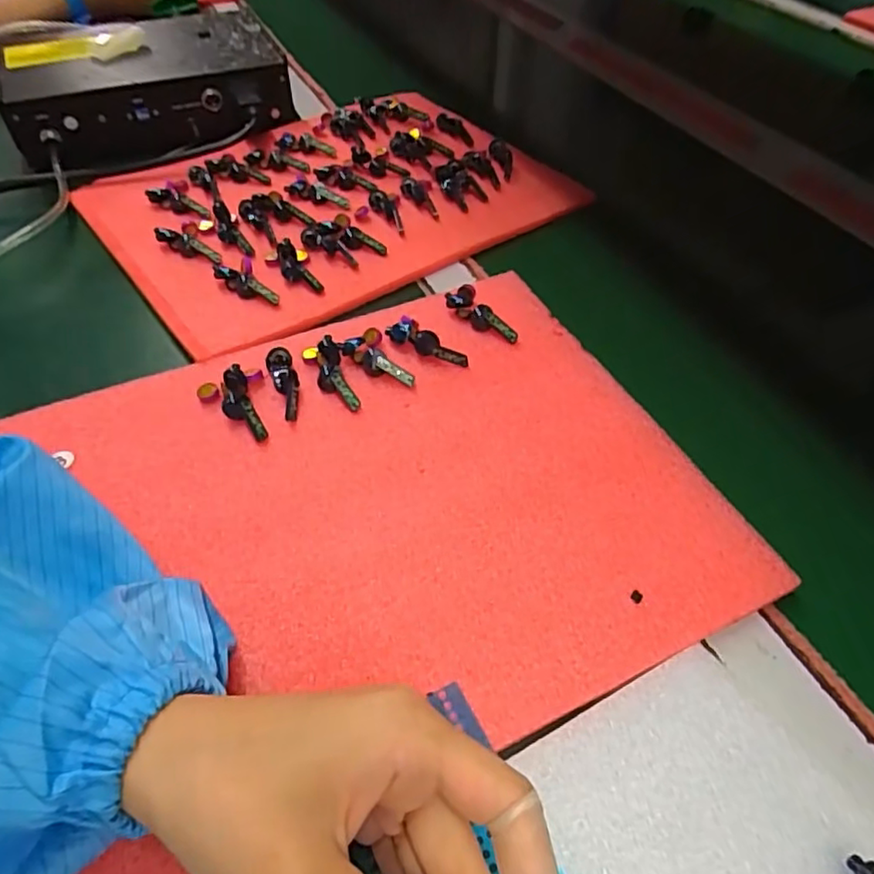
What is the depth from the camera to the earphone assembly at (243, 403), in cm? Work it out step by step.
Opposite edges: (254, 372), (261, 443)
Actual span parallel to the image plane ≈ 3.9 cm
Apparent span = √((261 − 254)² + (443 − 372)²) = 71 px
Focal length ≈ 620 px
Distance = focal length × actual span / apparent span = 620 × 3.9 / 71 = 34.1 cm
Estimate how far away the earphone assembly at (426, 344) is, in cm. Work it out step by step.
Opposite edges: (386, 328), (468, 364)
Actual span parallel to the image plane ≈ 5.5 cm
Apparent span = √((468 − 386)² + (364 − 328)²) = 90 px
Distance = focal length × actual span / apparent span = 620 × 5.5 / 90 = 37.9 cm
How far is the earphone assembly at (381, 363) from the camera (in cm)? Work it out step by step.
Opposite edges: (366, 329), (411, 388)
Actual span parallel to the image plane ≈ 4.4 cm
Apparent span = √((411 − 366)² + (388 − 329)²) = 74 px
Distance = focal length × actual span / apparent span = 620 × 4.4 / 74 = 36.9 cm
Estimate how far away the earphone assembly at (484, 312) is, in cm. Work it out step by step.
Opposite edges: (459, 286), (514, 345)
Actual span parallel to the image plane ≈ 5.1 cm
Apparent span = √((514 − 459)² + (345 − 286)²) = 81 px
Distance = focal length × actual span / apparent span = 620 × 5.1 / 81 = 39.0 cm
